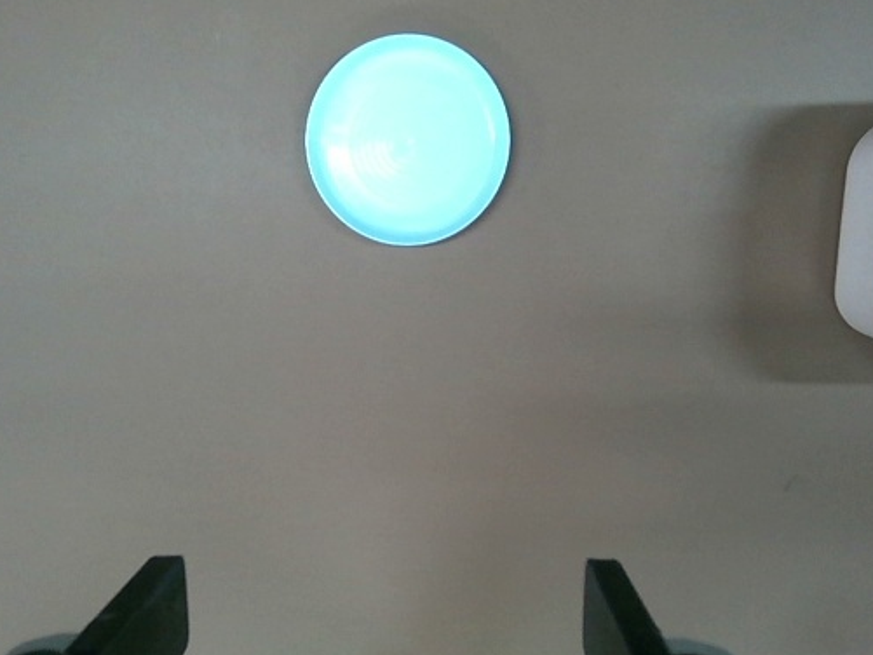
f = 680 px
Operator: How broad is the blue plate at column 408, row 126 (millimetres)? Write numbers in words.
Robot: one hundred eighty-five millimetres
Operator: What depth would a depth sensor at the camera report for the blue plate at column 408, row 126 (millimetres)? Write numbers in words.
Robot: six hundred twenty millimetres
